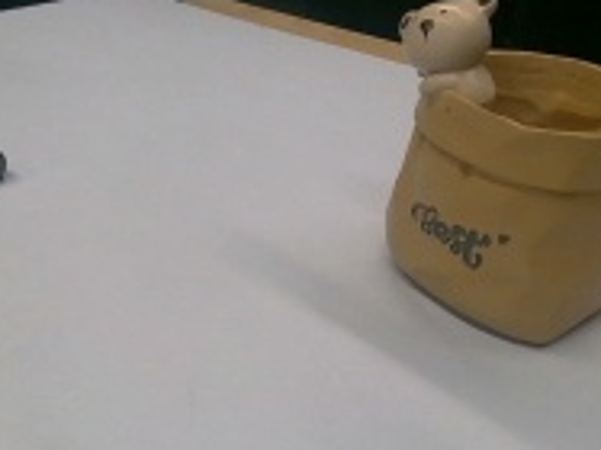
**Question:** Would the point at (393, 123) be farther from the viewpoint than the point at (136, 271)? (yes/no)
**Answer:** yes

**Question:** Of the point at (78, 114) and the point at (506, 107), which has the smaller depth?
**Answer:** point at (506, 107)

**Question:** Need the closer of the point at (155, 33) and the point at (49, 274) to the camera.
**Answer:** point at (49, 274)

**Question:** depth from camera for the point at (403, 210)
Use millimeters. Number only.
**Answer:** 255

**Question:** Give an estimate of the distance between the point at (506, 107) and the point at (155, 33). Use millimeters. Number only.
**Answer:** 370

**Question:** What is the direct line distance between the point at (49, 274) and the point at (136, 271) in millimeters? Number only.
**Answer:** 33

